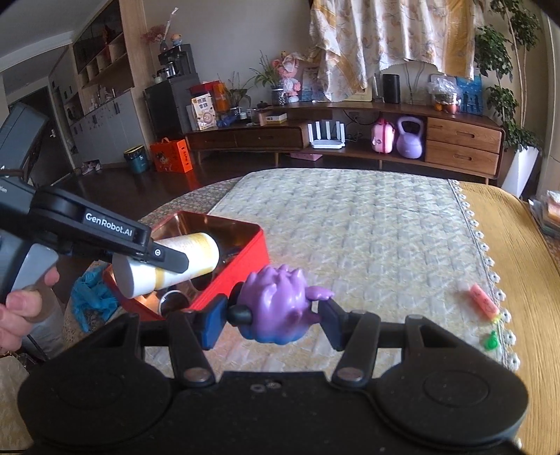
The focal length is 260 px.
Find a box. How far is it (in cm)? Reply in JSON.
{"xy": [170, 155], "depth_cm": 225.0}
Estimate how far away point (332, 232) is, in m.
0.42
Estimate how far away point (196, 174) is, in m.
2.19
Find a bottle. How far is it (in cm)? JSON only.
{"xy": [137, 278], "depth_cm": 19.0}
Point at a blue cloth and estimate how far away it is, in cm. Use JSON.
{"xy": [90, 293], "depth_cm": 32.3}
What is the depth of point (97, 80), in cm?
261.5
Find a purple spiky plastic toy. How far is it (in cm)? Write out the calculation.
Pixel: (279, 297)
Edges: (260, 342), (299, 268)
Size in pixels = sqrt((299 - 260)**2 + (342 - 268)**2) = 84 px
Actual size ~ 4.3 cm
Distance from the camera = focal length * actual size / size in pixels = 260 * 4.3 / 84 = 13.3 cm
